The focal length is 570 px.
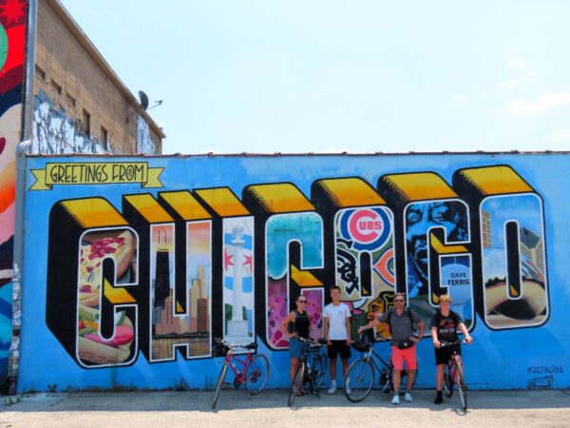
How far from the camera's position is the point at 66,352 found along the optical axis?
989cm

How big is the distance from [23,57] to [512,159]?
916 centimetres

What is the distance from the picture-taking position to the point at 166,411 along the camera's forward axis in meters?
8.54

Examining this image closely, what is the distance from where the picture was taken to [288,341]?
9.93 meters

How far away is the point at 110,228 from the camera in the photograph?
33.5ft

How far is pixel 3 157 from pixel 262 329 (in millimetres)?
5614

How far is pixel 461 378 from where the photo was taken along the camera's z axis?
8.46 meters

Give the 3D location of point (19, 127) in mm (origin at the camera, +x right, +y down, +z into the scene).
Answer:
(-4862, -1574, 10406)

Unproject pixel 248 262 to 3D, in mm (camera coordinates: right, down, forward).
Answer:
(-652, 872, 10133)

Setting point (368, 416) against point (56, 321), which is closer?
point (368, 416)

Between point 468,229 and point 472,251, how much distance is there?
396mm

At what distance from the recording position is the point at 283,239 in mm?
10172

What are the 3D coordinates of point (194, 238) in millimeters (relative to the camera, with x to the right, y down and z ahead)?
(-1625, 434, 10180)

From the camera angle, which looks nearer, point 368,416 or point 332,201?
point 368,416

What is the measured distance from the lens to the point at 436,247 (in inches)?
401

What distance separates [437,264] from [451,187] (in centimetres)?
142

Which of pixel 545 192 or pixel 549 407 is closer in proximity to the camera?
pixel 549 407

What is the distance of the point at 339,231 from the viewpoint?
1018 centimetres

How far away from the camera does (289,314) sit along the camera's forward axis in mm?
9797

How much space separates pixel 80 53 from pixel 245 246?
29.5ft

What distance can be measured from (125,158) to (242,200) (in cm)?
225
